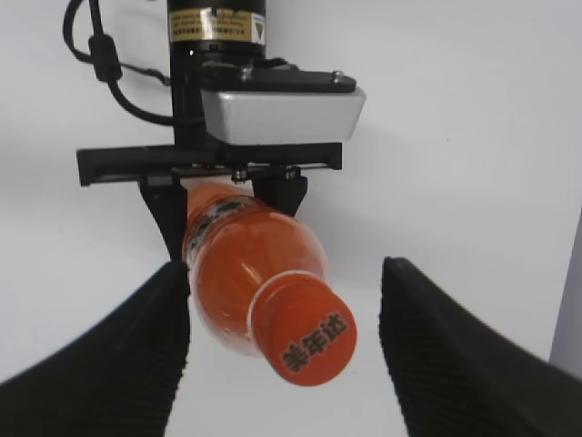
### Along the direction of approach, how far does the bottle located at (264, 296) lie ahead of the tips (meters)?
0.015 m

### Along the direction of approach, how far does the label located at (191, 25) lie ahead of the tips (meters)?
0.155 m

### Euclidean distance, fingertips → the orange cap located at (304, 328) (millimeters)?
17 mm

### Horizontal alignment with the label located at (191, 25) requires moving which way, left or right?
left

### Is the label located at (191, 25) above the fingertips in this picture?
yes

